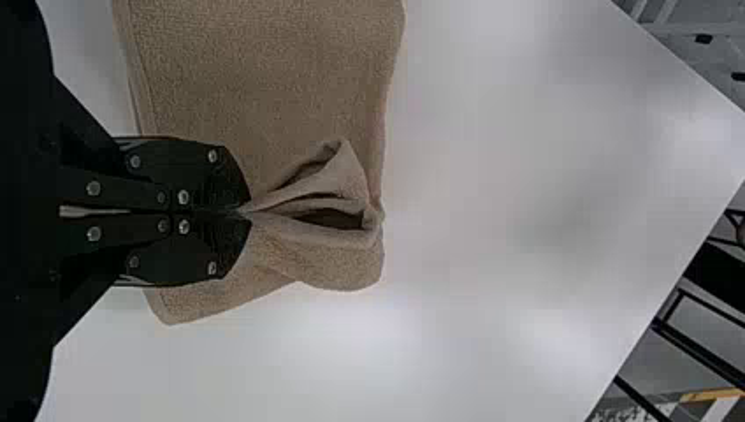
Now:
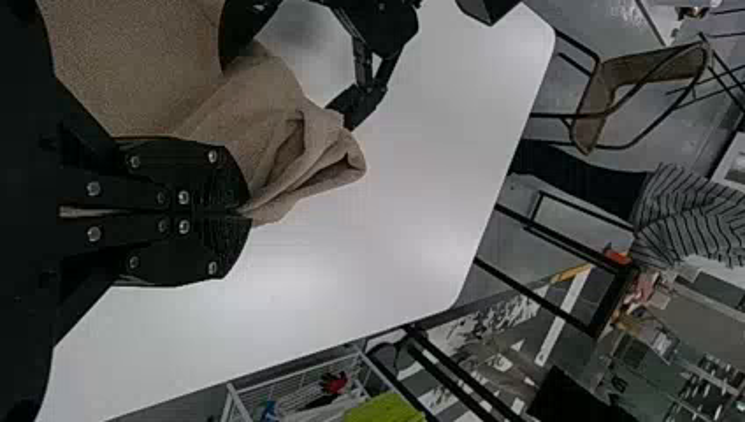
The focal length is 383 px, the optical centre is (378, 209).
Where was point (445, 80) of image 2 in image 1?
[626, 182]
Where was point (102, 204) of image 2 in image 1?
on the gripper
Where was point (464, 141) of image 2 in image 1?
[633, 248]
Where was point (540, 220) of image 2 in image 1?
[674, 324]
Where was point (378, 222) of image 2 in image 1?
[521, 325]
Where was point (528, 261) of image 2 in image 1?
[652, 368]
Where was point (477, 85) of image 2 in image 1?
[660, 189]
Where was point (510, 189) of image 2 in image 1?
hidden
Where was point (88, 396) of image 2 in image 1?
out of view
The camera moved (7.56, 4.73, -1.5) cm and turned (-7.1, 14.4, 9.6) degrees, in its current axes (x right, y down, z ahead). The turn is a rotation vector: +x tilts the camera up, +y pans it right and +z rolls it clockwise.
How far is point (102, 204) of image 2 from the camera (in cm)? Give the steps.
Same point in image 1: it moves with the camera, so can't triangulate
Depth by eye ≈ 11.4 cm
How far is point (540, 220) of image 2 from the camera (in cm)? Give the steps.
Same point in image 1: (674, 324)
Lens distortion: small
Without the rotation = (674, 324) rotated by (7.1, -14.4, -9.6) degrees = (548, 226)
Parallax in x = 548 - 540 = 8 px, too small to triangulate
Depth by eye ≈ 310.3 cm
